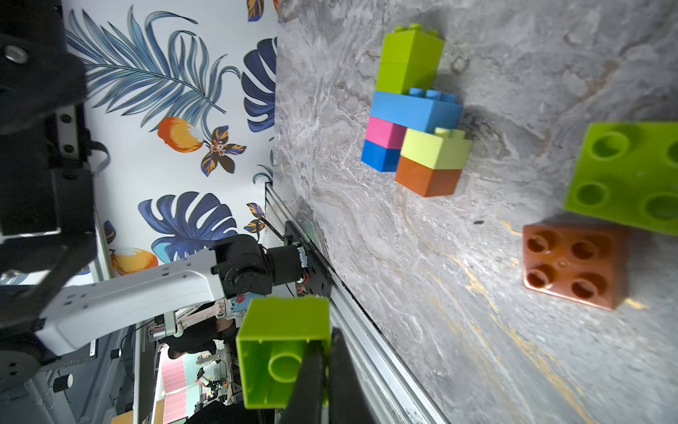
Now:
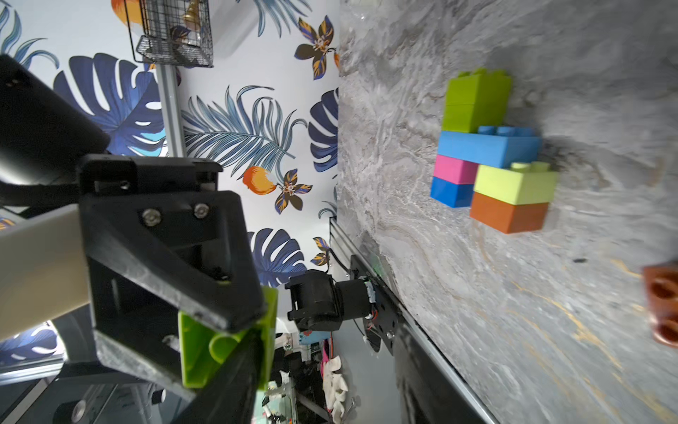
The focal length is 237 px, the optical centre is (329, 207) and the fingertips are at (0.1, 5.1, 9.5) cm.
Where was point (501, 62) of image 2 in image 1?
[436, 23]
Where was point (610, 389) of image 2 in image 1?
[487, 327]
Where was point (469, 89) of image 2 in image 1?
[405, 47]
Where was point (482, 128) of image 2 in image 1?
[413, 90]
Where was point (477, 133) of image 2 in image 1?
[408, 95]
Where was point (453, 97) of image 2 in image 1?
[389, 54]
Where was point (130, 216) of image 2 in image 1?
out of view
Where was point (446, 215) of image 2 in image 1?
[375, 180]
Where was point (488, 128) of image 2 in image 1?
[418, 91]
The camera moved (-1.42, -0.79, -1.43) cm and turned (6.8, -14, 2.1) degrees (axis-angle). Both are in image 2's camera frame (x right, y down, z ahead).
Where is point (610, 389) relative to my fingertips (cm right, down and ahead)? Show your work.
Match in image 1: (487, 327)
Lens distortion: small
Corrected for the turn = (487, 327) rotated by (-6.8, 14, -2.1) degrees = (617, 393)
Parallax in x = 617 − 610 = 7 px, too small to triangulate
Depth by eye ≈ 13.5 cm
Right of the camera ≈ 16.0 cm
Down from the camera ≈ 9.6 cm
From the fingertips = (right, down, depth) − fingertips = (16.0, 9.6, 13.5) − (0.1, 5.1, 9.5) = (15.9, 4.5, 4.0) cm
Between the fingers? no
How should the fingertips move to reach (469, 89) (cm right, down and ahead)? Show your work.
Match in image 1: (405, 47)
Lens distortion: small
Corrected for the turn = (405, 47) rotated by (-6.8, 14, -2.1) degrees = (461, 67)
Parallax in y = 67 − 89 = -22 px
Pixels from centre = 67 − 207 = -140 px
Depth = (focal length × move down − pixels from centre × move ahead) ÷ parallax = (237 × (-0.79) − (-140) × (-1.43)) ÷ (-22) = (-187.23 − 200.2) ÷ (-22) = -387.43 ÷ (-22) = 17.6 cm
Right of the camera ≈ 10.5 cm
Down from the camera ≈ -8.2 cm
From the fingertips = (right, down, depth) − fingertips = (10.5, -8.2, 17.6) − (0.1, 5.1, 9.5) = (10.4, -13.3, 8.1) cm
Between the fingers? no
